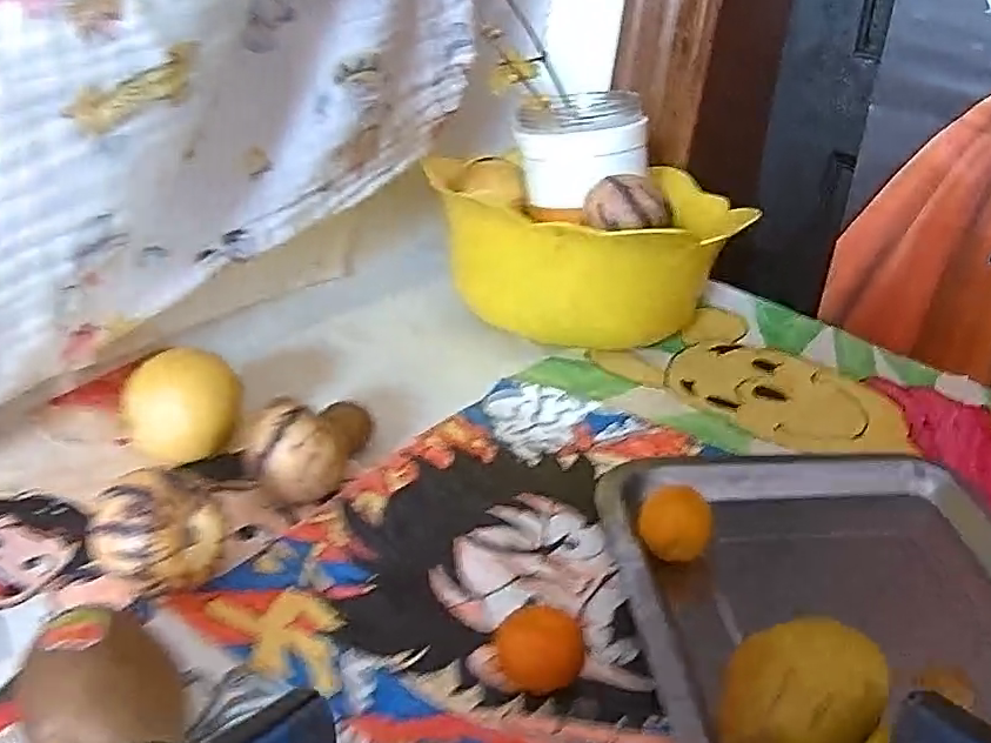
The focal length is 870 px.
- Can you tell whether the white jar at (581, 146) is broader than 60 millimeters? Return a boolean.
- true
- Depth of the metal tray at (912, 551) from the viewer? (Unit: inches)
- 16 inches
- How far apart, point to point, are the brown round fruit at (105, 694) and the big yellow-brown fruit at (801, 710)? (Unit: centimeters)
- 21 centimeters
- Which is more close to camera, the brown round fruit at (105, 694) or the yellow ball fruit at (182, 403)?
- the brown round fruit
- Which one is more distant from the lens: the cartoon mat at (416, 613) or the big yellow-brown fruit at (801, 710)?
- the cartoon mat
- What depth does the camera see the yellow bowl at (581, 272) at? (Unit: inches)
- 20 inches
